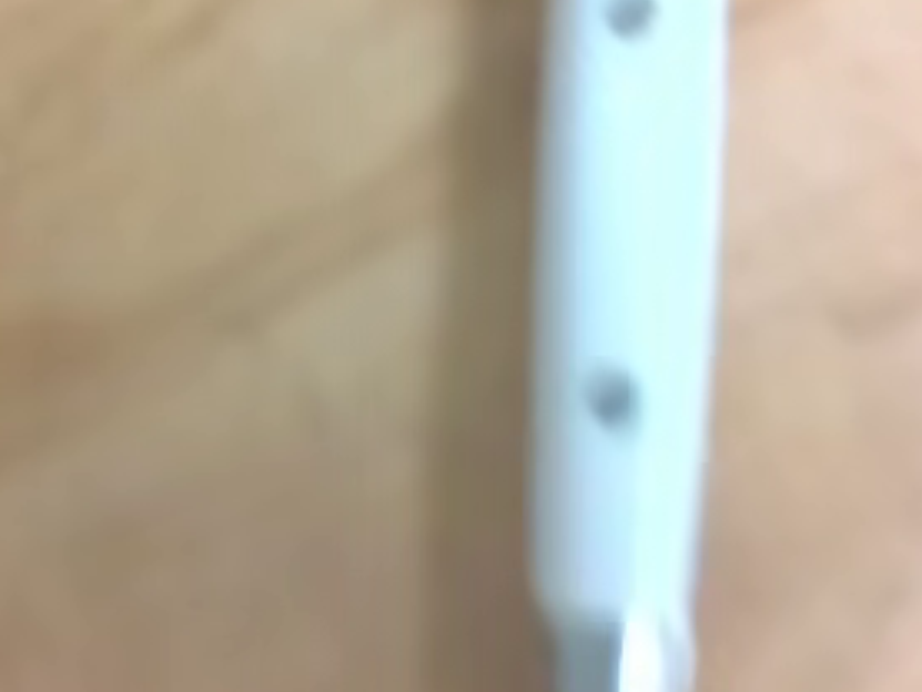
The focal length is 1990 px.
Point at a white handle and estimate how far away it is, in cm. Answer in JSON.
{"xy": [630, 154], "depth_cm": 18.2}
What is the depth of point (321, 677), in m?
0.193
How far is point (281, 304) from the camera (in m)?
0.198
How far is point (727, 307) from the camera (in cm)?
19.4
